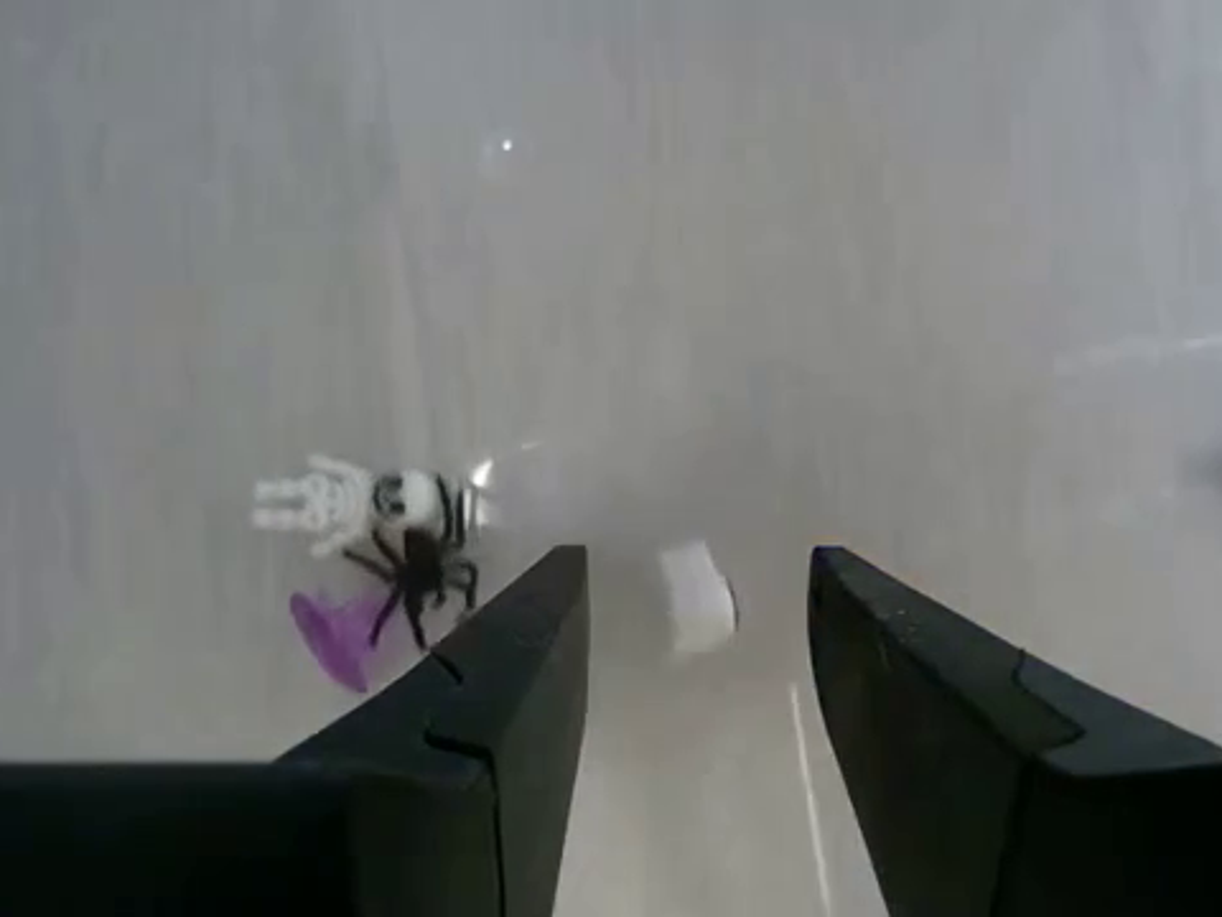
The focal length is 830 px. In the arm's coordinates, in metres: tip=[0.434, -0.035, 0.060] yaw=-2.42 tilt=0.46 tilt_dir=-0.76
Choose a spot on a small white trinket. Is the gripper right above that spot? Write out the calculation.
Small white trinket: pixel (698, 597)
Spot straight below the gripper: (704, 578)
Error right in the picture ≈ -0.002 m
Error up in the picture ≈ -0.004 m
Picture right, in the arm's axes = (cos(yaw), sin(yaw)) = (cos(-2.42), sin(-2.42)) = (-0.751, -0.661)
Picture up, in the arm's axes = (-sin(yaw), cos(yaw)) = (0.661, -0.751)
Move = error right × picture right + error up × picture up = -0.002 × (-0.751, -0.661) + (-0.004) × (0.661, -0.751) = (-0.001, 0.004) m
Goal = tip + move = (0.434, -0.035) + (-0.001, 0.004) = (0.433, -0.031) m
Length of the move = √((-0.001)² + 0.004²) = 0.004 m
Lined up (within 0.02 m)? 0.004 < 0.02, so yes
